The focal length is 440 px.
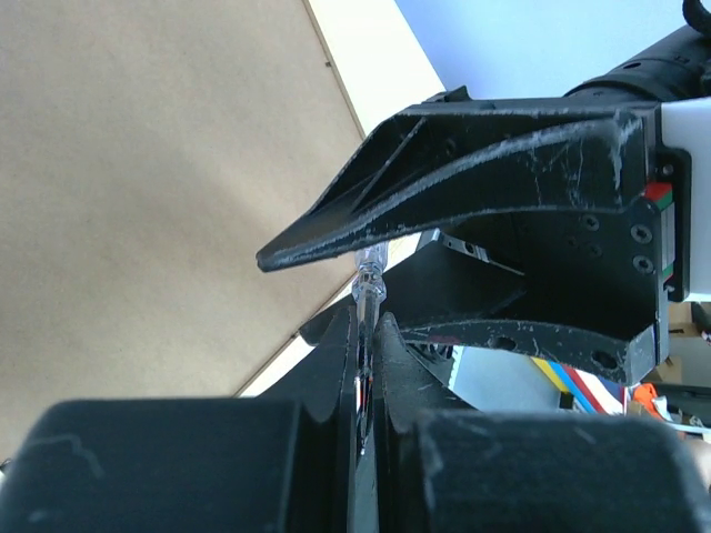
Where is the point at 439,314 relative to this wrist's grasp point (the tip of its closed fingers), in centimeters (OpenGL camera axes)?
(2.9, 0.1, -1.6)

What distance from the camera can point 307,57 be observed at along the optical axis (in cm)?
40.6

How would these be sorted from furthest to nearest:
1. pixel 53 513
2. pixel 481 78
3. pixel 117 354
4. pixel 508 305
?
pixel 481 78 → pixel 117 354 → pixel 508 305 → pixel 53 513

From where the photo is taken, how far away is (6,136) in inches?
9.28

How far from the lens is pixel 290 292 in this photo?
14.70 inches

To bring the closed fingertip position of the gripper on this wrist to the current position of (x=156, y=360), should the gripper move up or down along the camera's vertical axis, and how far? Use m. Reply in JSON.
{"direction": "down", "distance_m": 0.043}

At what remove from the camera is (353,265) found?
1.429ft

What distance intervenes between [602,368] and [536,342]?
0.074 ft

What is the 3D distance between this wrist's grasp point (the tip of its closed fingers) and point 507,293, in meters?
0.055

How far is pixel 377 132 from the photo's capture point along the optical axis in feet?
0.565

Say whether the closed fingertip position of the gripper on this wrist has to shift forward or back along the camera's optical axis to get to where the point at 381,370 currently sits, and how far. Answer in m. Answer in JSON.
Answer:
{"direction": "back", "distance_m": 0.057}

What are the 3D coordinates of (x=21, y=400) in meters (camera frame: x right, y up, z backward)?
(-0.185, -0.073, -0.234)

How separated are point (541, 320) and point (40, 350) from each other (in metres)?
0.262

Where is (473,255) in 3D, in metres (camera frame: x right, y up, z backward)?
(0.050, 0.005, -0.191)

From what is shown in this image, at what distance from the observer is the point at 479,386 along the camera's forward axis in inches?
24.32

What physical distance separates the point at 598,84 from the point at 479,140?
64 mm

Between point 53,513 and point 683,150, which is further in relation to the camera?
point 683,150

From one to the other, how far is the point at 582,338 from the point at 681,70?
108 millimetres

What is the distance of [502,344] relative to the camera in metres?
0.165

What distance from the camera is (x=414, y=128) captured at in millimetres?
157

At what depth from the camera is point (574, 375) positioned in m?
0.762

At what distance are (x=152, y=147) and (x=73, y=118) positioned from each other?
4.7cm

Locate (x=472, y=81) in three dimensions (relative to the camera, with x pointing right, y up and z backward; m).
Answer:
(0.169, 0.282, -0.655)

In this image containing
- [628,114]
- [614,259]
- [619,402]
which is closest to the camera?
[628,114]

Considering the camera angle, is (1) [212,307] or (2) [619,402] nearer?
(1) [212,307]

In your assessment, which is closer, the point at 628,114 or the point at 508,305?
the point at 628,114

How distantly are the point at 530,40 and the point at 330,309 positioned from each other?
557mm
